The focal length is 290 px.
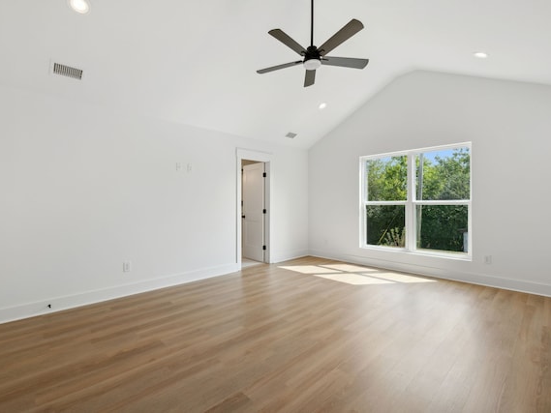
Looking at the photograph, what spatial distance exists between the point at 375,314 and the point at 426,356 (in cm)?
87

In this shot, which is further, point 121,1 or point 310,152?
point 310,152

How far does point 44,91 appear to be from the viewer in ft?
10.4

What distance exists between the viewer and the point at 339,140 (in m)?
6.13

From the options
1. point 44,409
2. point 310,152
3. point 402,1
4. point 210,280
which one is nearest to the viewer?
point 44,409

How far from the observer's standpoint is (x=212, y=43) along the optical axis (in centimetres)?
333

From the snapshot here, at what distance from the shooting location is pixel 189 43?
3.22 m

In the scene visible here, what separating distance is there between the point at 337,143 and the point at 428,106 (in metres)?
1.82

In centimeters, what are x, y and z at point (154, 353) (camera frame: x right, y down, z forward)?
(-102, 124, 239)

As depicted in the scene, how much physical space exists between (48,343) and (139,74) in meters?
2.98

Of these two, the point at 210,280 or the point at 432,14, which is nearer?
the point at 432,14

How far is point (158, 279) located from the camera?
4.17m

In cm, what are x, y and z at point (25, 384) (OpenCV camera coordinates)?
(-176, 125, 197)

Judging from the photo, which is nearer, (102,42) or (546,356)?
(546,356)

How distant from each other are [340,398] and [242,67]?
12.4ft

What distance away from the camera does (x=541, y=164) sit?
12.8ft

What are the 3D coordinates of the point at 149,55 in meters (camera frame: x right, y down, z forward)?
(-1.43, -1.71, 3.21)

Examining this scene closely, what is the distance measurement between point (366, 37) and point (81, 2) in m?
3.29

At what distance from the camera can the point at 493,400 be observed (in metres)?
1.84

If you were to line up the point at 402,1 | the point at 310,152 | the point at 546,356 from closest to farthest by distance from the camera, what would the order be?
the point at 546,356, the point at 402,1, the point at 310,152

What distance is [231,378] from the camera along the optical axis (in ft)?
6.71

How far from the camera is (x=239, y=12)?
3095mm

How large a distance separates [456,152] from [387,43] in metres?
2.08
